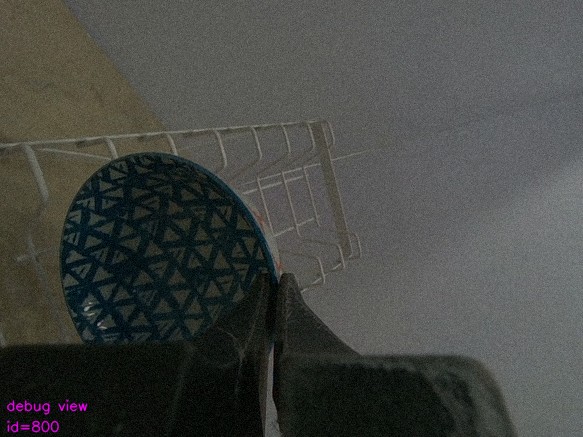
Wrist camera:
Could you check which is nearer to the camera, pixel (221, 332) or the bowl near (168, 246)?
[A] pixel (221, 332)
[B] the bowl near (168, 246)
[A] pixel (221, 332)
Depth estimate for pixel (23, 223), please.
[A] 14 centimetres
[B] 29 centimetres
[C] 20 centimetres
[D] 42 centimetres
[C] 20 centimetres
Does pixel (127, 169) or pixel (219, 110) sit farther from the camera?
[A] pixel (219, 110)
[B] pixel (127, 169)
[A] pixel (219, 110)
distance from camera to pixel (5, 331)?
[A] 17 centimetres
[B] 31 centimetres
[A] 17 centimetres
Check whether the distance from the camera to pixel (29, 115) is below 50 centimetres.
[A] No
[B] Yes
[B] Yes
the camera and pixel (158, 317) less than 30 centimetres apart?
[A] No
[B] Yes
[B] Yes
